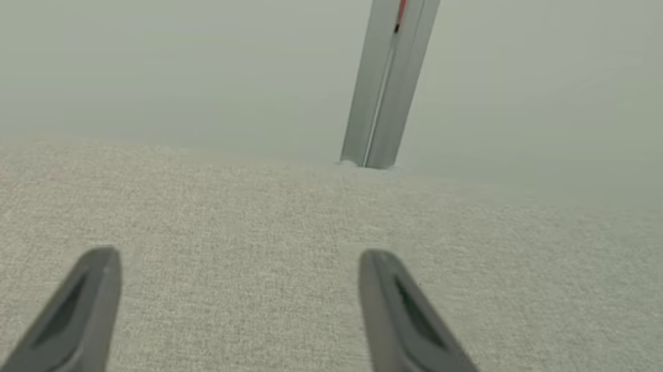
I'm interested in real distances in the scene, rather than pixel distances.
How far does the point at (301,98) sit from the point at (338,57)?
6.6 centimetres.
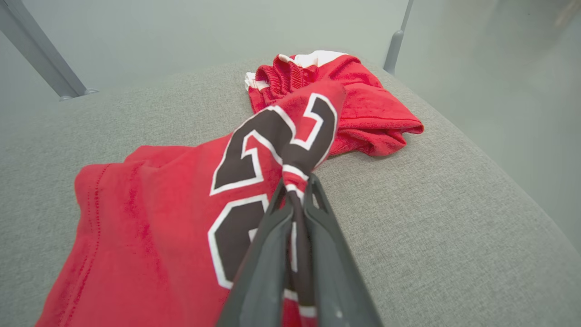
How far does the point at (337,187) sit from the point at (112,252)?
17.6 centimetres.
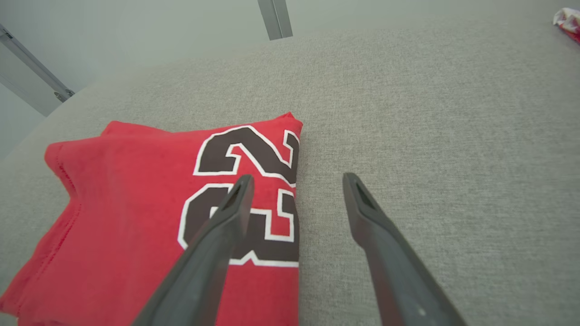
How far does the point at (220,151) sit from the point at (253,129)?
2.8 centimetres.
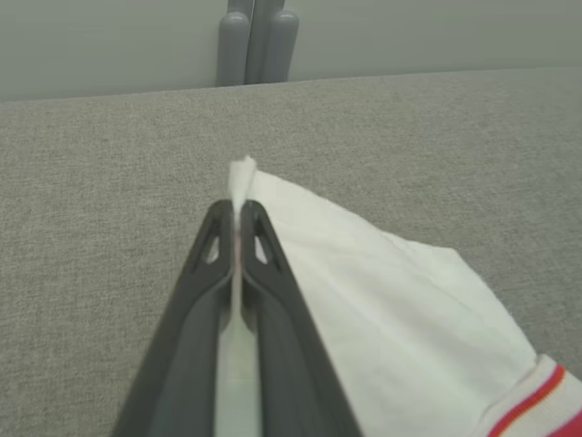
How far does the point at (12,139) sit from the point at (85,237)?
7.6 centimetres.
